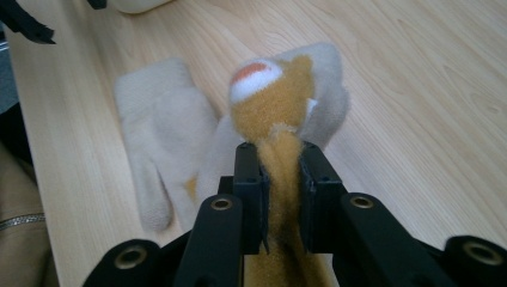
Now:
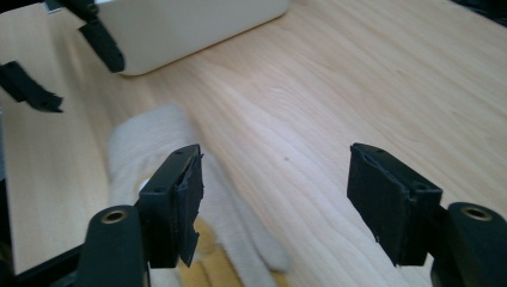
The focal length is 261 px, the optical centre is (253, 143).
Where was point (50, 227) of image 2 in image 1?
[63, 152]
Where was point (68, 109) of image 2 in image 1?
[71, 46]
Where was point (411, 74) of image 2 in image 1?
[413, 25]
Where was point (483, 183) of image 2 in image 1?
[456, 136]
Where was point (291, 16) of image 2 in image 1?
out of view
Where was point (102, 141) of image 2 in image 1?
[104, 78]
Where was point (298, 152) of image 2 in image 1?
hidden
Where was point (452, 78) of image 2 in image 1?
[454, 31]
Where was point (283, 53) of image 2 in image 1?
out of view
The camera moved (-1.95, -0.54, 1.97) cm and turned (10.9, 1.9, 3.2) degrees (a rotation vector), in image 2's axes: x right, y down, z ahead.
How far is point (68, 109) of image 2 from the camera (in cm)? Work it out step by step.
Match in image 1: (71, 46)
Lens distortion: small
With the camera's turn undone = (71, 46) rotated by (-10.9, -1.9, -3.2) degrees = (63, 108)
Disparity in x = 63 - 68 = -5 px, too small to triangulate
Depth: about 29.1 cm
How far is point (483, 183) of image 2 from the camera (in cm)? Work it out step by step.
Match in image 1: (456, 136)
Lens distortion: small
With the camera's turn undone = (456, 136) rotated by (-10.9, -1.9, -3.2) degrees = (445, 175)
Disparity in x = 445 - 483 = -38 px
Pixels from centre = 445 - 253 = 192 px
Depth = (focal length * move right - pixels from centre * move ahead) / disparity = (261 * (-1.95) - 192 * 1.97) / (-38) = (-508.95 - 378.24) / (-38) = -887.19 / (-38) = 23.3 cm
